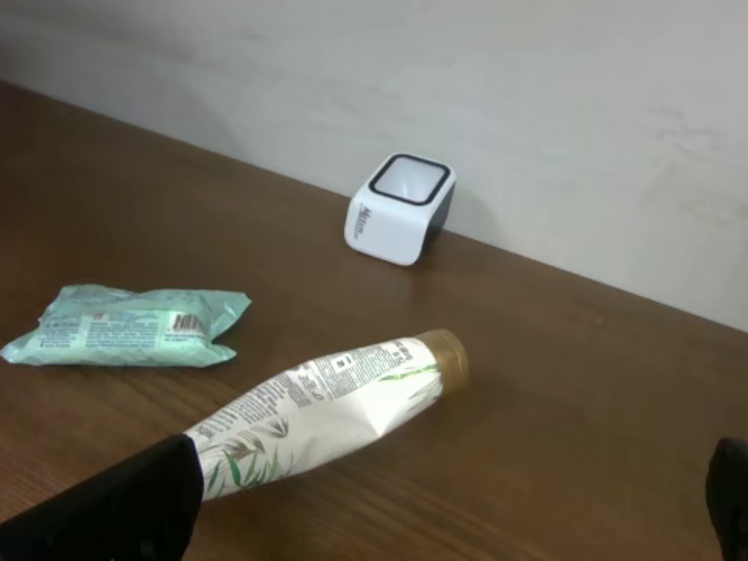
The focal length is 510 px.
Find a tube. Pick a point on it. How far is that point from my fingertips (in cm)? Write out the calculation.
Where the fingertips would meet: at (446, 464), depth ≈ 9.5 cm
Tube: at (321, 410), depth ≈ 29.1 cm
Forward = object depth − fingertip depth = 29.1 − 9.5 = 19.6 cm
Right of the fingertips ≈ -7.2 cm
Down from the fingertips ≈ 4.1 cm
Straight-line distance = √(forward² + right² + down²) = √(19.6² + (-7.2)² + 4.1²) = 21.3 cm
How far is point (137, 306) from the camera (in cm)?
33.5
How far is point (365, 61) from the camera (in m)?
0.623
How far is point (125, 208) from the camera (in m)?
0.544
